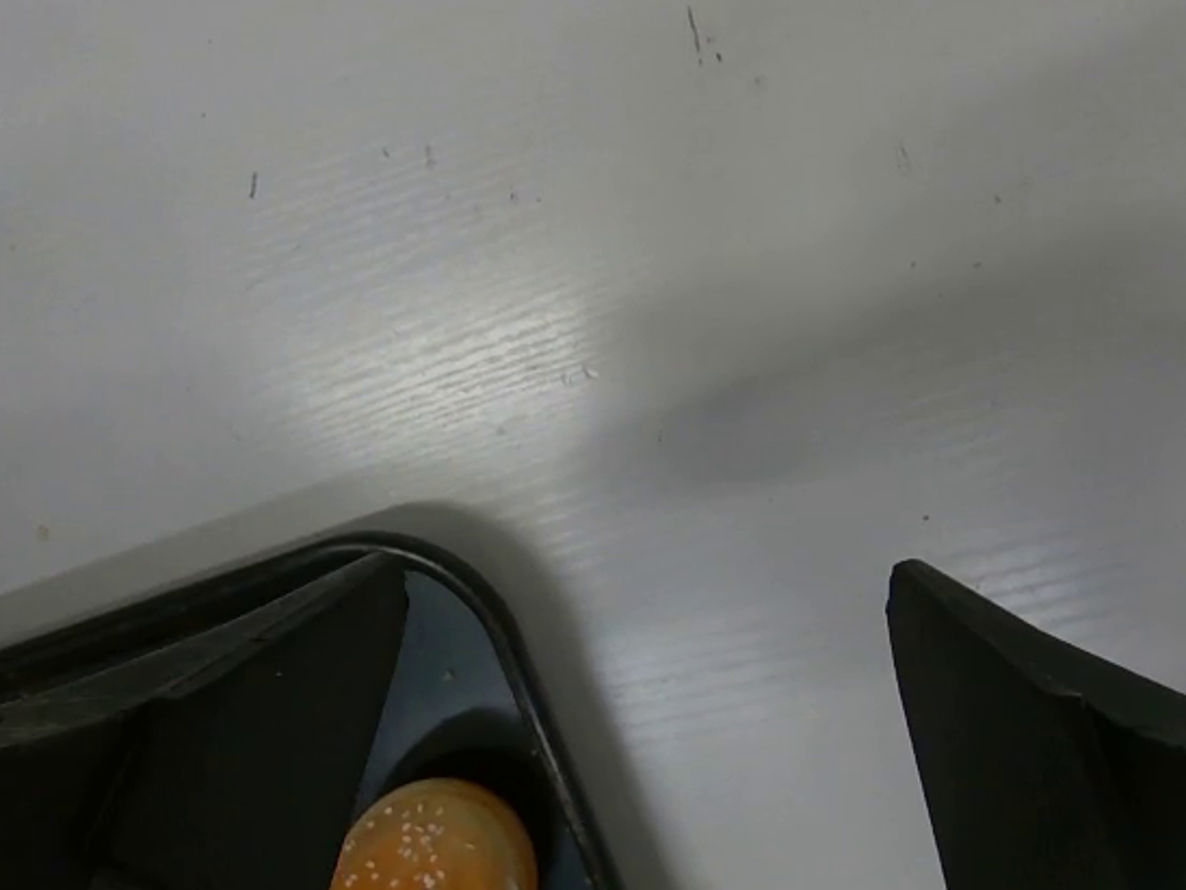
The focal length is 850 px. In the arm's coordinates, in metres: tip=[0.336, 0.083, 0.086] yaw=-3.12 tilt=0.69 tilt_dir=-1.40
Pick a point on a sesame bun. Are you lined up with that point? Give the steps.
Sesame bun: pixel (425, 886)
Going straight down, the gripper lands at: (688, 491)
Gap right in the picture ≈ -0.060 m
Gap up in the picture ≈ -0.092 m
Picture right, in the arm's axes = (cos(yaw), sin(yaw)) = (cos(-3.12), sin(-3.12)) = (-1.000, -0.022)
Picture up, in the arm's axes = (-sin(yaw), cos(yaw)) = (0.022, -1.000)
Move = gap right * picture right + gap up * picture up = -0.060 * (-1.000, -0.022) + (-0.092) * (0.022, -1.000) = (0.058, 0.093) m
New position = tip + move = (0.336, 0.083) + (0.058, 0.093) = (0.394, 0.176) m
Distance to move = sqrt(0.058^2 + 0.093^2) = 0.110 m
Lined up (within 0.02 m)? 0.110 >= 0.02, so no
